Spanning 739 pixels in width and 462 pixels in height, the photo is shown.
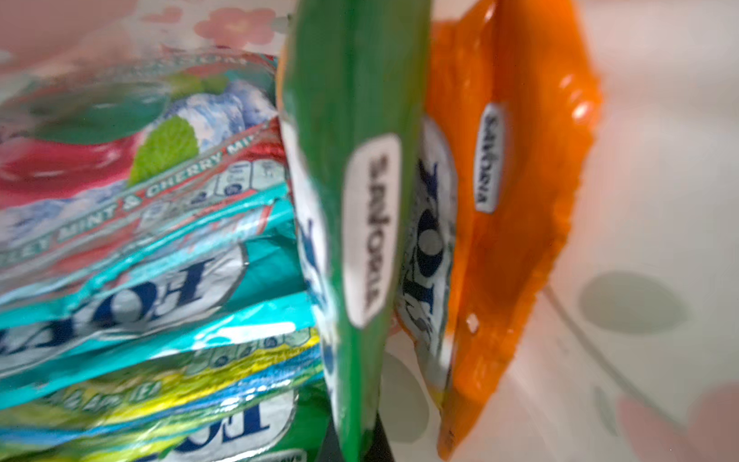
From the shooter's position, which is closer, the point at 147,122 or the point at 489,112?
the point at 489,112

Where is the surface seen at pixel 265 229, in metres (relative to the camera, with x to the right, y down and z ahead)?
(-0.032, 0.000, 0.091)

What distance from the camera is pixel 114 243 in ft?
0.258

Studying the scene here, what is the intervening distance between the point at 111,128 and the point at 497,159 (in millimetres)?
111

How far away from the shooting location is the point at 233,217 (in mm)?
85

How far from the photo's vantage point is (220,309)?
0.277 feet

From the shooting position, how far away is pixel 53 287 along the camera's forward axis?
2.86 inches

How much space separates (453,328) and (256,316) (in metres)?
0.062

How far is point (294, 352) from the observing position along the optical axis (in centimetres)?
9.4

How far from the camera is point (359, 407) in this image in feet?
0.212

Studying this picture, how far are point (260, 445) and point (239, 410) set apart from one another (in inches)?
1.12

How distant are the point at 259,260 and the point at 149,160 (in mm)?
43

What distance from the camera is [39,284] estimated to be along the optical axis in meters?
0.072

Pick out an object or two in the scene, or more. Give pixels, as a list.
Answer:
- green packet [357,84]

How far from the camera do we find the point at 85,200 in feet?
0.273

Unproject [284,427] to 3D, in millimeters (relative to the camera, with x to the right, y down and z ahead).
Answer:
(-33, 70, 113)

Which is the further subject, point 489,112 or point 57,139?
point 57,139
